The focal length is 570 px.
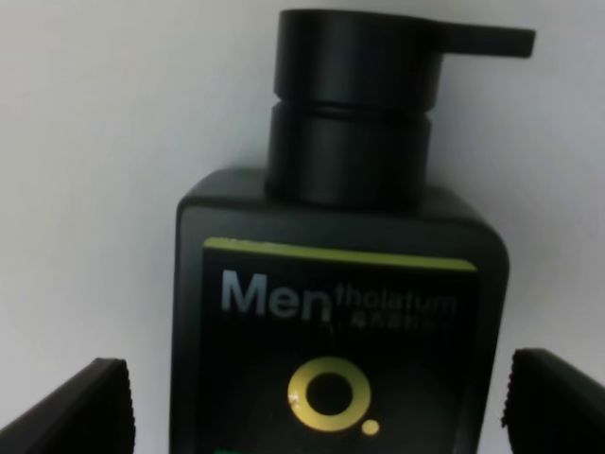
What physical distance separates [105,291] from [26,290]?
1.6cm

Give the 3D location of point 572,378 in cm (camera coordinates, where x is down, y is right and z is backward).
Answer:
(2.6, 4.7, -10.2)

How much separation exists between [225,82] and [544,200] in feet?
0.230

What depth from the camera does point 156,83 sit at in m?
0.112

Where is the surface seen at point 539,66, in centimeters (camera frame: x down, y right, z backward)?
(-3.2, 4.5, -11.3)

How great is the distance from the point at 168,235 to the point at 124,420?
37mm

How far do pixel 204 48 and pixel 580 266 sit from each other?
91 mm

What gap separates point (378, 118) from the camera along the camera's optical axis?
0.276 ft

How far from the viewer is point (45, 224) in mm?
120

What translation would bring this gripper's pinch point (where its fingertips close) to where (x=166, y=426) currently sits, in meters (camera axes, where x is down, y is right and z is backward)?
(0.015, -0.036, -0.010)

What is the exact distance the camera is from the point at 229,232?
82 mm

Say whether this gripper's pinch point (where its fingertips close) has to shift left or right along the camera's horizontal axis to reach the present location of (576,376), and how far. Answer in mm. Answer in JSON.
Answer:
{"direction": "right", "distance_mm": 45}

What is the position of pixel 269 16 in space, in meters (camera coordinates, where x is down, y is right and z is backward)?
(-0.040, -0.007, -0.109)

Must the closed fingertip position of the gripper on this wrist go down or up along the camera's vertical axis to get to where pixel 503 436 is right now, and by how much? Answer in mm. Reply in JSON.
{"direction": "down", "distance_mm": 19}

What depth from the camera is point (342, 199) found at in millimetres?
86

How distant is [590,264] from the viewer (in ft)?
0.410

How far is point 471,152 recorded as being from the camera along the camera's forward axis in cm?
11.8

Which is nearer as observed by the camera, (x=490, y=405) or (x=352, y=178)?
(x=352, y=178)

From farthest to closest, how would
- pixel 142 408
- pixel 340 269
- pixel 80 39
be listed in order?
pixel 142 408, pixel 80 39, pixel 340 269

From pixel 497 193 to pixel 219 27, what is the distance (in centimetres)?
6.5

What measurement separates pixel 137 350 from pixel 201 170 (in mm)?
43

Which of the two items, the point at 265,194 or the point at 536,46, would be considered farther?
the point at 536,46

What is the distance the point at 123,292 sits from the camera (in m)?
0.124

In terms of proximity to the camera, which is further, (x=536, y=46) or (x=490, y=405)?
(x=490, y=405)

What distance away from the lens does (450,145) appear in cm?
11.7

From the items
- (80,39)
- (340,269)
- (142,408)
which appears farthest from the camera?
(142,408)

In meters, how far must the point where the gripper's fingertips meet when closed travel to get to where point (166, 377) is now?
0.036
